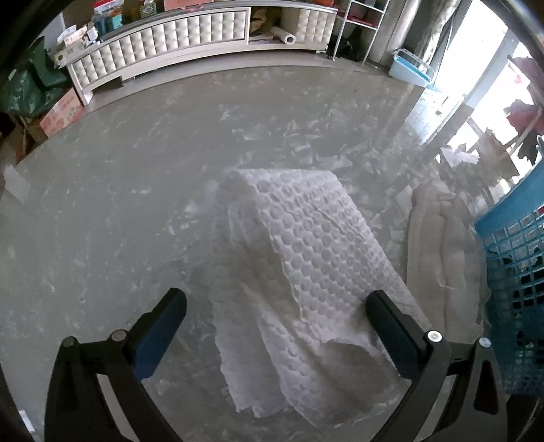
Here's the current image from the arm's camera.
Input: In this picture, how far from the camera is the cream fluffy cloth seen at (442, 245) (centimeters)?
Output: 11.8
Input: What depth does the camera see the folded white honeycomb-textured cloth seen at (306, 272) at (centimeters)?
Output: 8.7
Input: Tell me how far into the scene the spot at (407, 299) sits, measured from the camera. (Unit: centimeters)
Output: 9.9
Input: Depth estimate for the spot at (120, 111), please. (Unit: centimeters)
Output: 17.3
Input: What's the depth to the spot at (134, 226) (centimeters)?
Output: 12.3
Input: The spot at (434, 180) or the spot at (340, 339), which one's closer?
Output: spot at (340, 339)
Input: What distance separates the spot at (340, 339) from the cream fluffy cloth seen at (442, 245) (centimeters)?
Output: 10.7
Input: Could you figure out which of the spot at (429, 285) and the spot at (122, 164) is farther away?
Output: spot at (122, 164)
